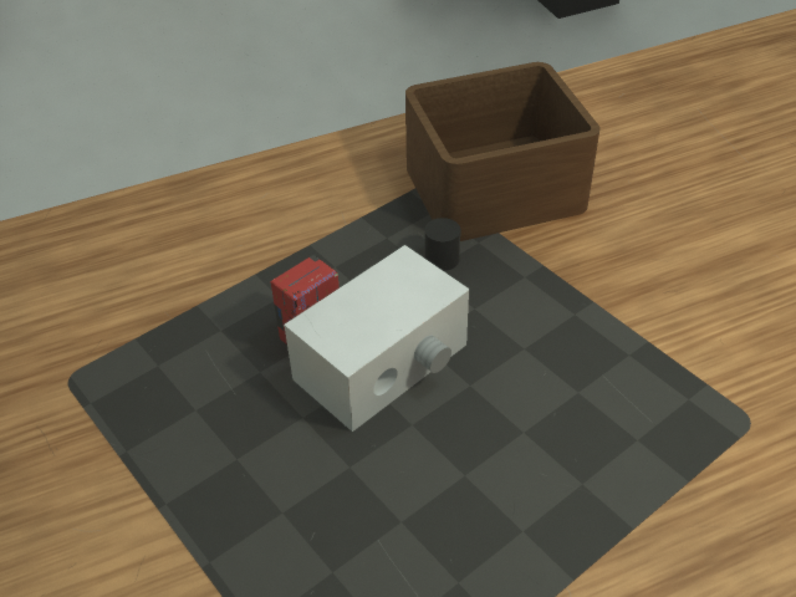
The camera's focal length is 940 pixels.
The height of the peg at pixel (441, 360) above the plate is 1.6 cm.
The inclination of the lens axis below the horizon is 45°.
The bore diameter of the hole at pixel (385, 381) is 2.2 cm.
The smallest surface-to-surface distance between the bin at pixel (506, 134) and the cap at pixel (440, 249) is 0.8 cm.
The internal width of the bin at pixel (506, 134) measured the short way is 10.1 cm.
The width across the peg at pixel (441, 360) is 2.0 cm.
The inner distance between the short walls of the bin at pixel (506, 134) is 11.8 cm.
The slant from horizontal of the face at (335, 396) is 90°.
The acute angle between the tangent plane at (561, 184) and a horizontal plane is 90°.
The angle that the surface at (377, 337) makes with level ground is 0°.
